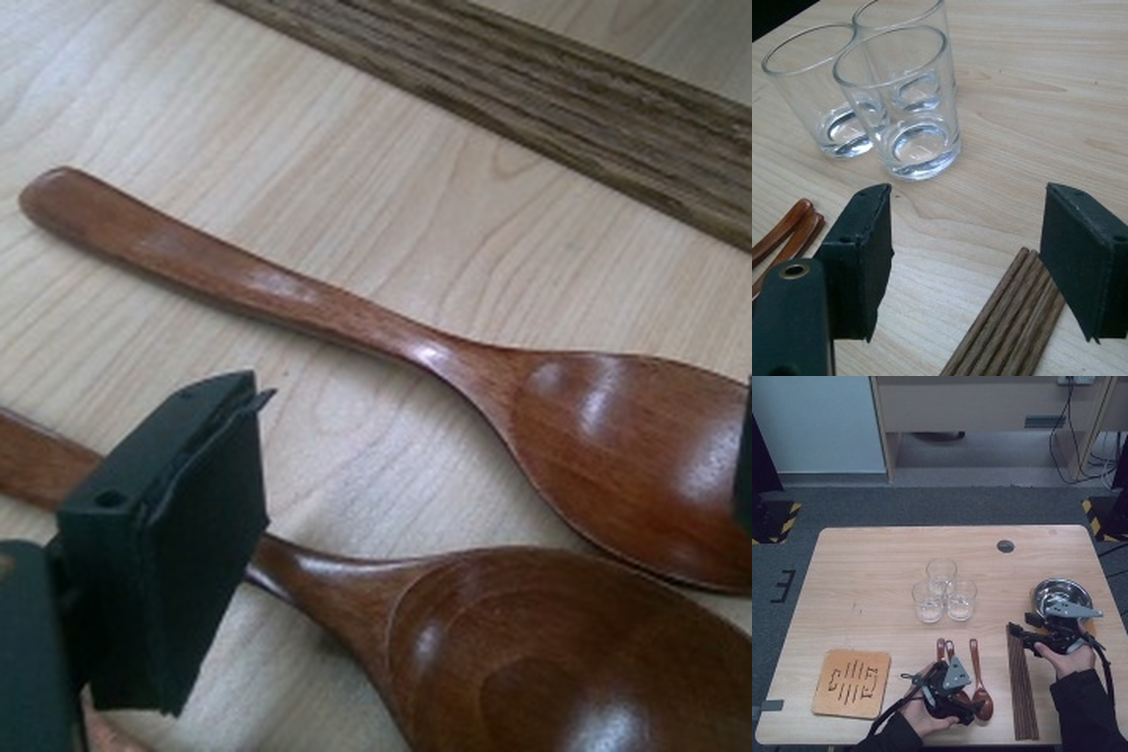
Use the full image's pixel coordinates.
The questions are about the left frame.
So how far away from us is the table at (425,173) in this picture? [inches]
Estimated at 6.6 in.
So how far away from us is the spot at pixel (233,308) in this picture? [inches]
Estimated at 5.8 in.
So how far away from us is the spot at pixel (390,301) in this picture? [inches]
Estimated at 5.9 in.
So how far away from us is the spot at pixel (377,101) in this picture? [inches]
Estimated at 7.1 in.
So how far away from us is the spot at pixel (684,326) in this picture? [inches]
Estimated at 5.7 in.
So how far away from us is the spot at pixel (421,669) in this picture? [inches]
Estimated at 4.0 in.
